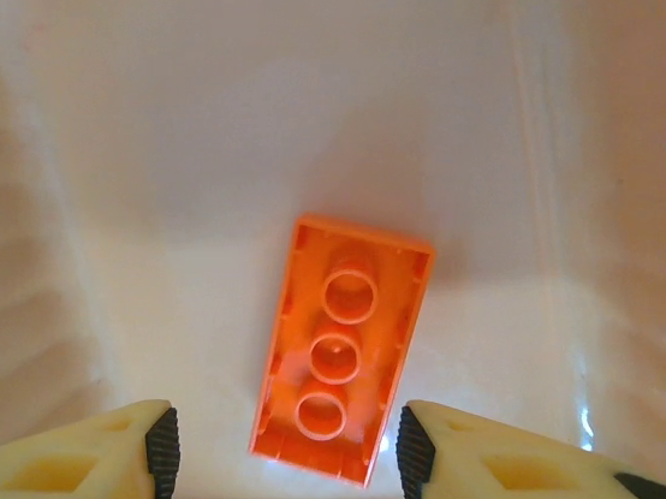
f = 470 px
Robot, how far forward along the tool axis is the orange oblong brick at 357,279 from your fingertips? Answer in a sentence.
Depth-wise, along the approach, the orange oblong brick at 357,279 lies in front of the fingers by 2.7 centimetres.
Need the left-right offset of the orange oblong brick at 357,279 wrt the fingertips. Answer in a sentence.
Lining my fingers up with the orange oblong brick at 357,279 takes a sideways move of 1.6 centimetres to the right.
